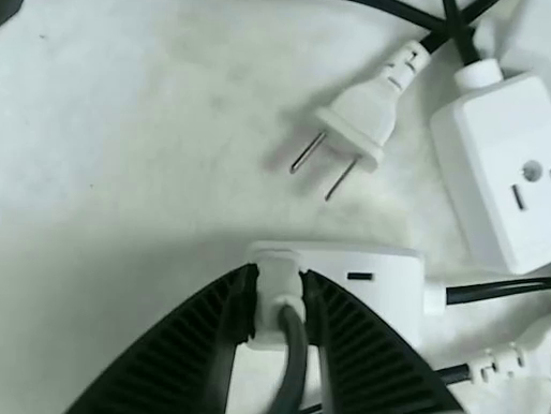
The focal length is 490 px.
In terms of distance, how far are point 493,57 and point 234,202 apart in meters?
0.085

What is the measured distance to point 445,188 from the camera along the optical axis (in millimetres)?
142

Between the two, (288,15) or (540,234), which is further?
(288,15)

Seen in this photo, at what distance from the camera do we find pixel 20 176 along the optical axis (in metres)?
0.142

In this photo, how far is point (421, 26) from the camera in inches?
5.61

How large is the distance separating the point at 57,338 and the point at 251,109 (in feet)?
0.284

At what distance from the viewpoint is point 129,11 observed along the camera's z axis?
5.65 inches

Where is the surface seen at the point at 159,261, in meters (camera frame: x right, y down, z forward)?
(-0.034, 0.016, 0.142)

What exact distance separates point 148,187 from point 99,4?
54mm

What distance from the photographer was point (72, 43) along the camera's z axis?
143 mm

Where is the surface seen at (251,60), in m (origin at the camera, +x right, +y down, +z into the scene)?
(-0.007, -0.043, 0.143)

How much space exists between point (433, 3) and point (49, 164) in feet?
0.396

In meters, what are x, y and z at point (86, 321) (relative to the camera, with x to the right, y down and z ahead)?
(-0.054, 0.033, 0.141)

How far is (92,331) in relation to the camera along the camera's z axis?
0.463 feet

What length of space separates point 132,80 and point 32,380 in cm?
9.1

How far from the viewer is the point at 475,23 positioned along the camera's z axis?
0.142 m

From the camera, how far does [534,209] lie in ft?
0.406

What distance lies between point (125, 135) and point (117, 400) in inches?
3.17

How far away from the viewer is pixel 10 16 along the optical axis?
0.144m
